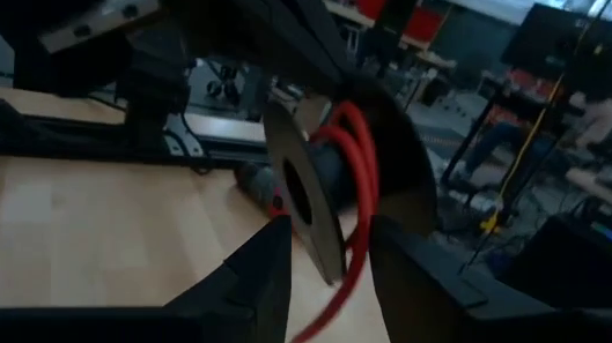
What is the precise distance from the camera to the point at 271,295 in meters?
0.07

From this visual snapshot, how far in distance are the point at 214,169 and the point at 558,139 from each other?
2.42 metres

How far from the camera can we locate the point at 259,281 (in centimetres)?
6.6

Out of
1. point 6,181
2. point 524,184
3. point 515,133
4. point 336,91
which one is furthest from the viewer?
point 515,133

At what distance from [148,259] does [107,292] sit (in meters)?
0.06

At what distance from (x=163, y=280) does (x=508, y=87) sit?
2.66 metres

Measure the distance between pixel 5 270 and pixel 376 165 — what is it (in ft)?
1.14

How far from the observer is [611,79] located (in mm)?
2135

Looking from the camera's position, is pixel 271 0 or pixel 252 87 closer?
pixel 271 0

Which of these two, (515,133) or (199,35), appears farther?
(515,133)

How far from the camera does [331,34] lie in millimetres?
146

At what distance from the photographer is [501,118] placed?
284.8 cm

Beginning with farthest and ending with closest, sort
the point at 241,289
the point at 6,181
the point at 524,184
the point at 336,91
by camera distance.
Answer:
1. the point at 524,184
2. the point at 6,181
3. the point at 336,91
4. the point at 241,289

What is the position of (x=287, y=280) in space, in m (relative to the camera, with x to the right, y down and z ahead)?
(-0.005, 0.026, 0.090)

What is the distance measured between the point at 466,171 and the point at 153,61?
3003mm

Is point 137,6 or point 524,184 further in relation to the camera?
point 524,184

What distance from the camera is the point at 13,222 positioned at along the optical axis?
0.36 m

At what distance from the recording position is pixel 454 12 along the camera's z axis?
505.9cm

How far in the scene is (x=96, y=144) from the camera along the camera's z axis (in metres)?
0.48

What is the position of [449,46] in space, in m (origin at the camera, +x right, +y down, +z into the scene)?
(1.950, -1.706, 5.142)

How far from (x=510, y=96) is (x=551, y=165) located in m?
0.51

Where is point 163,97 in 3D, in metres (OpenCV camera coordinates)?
(-0.182, -0.095, 0.473)

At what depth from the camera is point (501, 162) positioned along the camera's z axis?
114.19 inches
